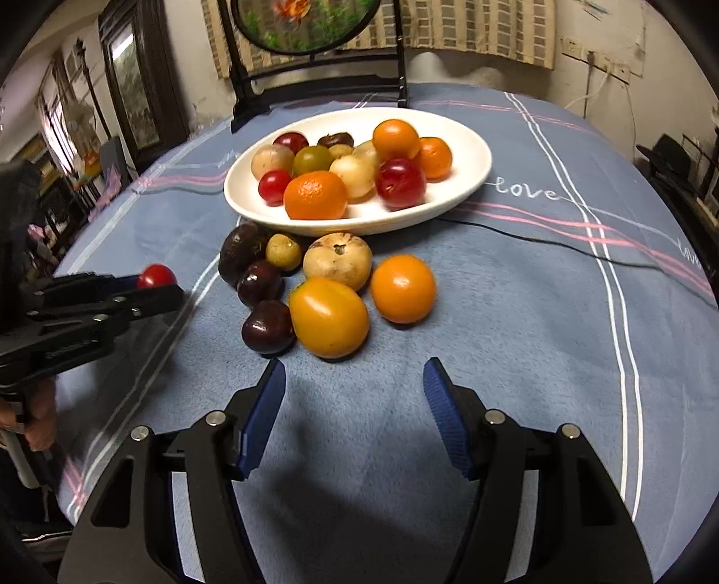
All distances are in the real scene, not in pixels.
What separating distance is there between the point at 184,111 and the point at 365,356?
1805 millimetres

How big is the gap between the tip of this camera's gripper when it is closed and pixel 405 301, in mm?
40

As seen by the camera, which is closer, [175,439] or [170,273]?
[175,439]

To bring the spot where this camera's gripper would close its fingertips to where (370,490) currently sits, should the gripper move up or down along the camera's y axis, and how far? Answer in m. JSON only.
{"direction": "down", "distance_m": 0.051}

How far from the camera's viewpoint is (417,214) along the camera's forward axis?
0.531ft

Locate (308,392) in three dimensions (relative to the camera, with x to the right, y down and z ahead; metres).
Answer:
(-0.024, 0.051, 0.133)

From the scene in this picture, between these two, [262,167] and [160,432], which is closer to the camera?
[160,432]

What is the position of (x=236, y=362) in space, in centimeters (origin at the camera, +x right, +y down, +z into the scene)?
(-7.0, 4.1, 14.8)

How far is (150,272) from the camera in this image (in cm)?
15.1

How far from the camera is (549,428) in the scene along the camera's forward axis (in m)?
0.101

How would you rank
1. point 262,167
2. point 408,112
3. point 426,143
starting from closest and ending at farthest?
point 426,143, point 262,167, point 408,112

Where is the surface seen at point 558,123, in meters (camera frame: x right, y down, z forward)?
(0.353, -0.295, 0.314)

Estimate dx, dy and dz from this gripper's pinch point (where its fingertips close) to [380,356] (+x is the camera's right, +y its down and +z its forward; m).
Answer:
(0.012, -0.004, 0.012)

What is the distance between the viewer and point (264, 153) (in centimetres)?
22.9

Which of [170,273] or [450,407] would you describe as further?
[170,273]

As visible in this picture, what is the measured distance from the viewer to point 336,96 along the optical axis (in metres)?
0.488

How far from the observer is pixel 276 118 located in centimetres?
43.5

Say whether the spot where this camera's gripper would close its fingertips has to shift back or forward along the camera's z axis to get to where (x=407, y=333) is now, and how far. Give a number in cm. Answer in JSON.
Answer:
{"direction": "forward", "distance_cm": 1.9}

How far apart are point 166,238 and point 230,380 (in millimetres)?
198

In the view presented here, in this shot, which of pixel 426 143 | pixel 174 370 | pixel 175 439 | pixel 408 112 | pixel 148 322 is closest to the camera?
pixel 175 439

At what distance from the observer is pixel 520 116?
32.9 centimetres

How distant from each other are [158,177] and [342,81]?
38.3 cm

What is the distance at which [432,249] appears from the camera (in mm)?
182

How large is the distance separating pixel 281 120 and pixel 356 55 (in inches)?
7.60

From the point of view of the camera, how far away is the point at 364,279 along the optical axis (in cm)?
15.9

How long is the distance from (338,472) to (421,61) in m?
1.213

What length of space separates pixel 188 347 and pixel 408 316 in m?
0.143
